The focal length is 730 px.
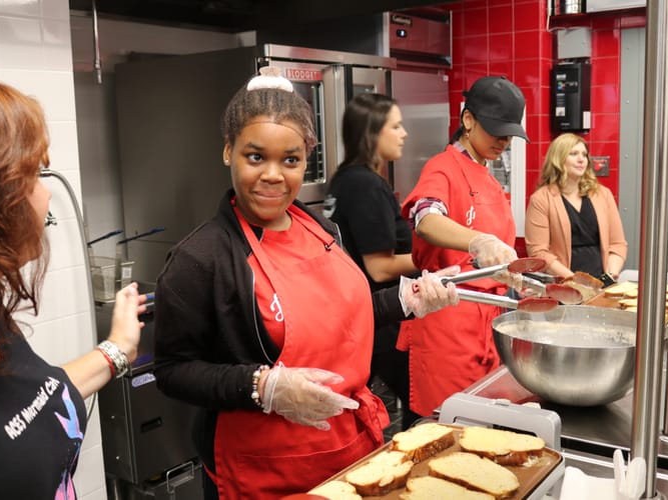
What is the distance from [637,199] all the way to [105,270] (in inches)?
152

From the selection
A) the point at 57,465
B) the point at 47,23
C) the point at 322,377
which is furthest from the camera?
the point at 47,23

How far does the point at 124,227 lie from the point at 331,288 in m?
2.51

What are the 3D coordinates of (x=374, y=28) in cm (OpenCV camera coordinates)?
(25, -139, 454)

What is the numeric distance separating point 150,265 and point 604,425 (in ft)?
9.48

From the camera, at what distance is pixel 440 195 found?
2714mm

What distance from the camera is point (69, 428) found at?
120 centimetres

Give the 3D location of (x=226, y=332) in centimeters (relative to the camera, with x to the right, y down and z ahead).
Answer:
(-23, 18, 157)

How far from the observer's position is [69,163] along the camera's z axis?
2.60 meters

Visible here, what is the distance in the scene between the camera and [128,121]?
12.5 feet

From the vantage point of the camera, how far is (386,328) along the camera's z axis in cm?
322

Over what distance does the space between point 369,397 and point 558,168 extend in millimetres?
3139

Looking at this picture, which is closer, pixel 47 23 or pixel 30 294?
pixel 30 294

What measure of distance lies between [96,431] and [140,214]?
1.43 meters

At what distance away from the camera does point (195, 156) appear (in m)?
3.60

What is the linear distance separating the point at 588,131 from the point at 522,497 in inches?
179

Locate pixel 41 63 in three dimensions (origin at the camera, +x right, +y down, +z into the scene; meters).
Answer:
(-1.00, -0.64, 2.48)

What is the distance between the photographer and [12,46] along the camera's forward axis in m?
2.39

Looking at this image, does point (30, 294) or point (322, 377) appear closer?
point (30, 294)

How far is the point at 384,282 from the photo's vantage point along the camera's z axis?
3.10 metres

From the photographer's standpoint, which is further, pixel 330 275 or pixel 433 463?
pixel 330 275

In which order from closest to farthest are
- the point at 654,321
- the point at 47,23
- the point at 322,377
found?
1. the point at 654,321
2. the point at 322,377
3. the point at 47,23

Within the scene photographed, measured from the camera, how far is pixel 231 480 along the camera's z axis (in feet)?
5.32
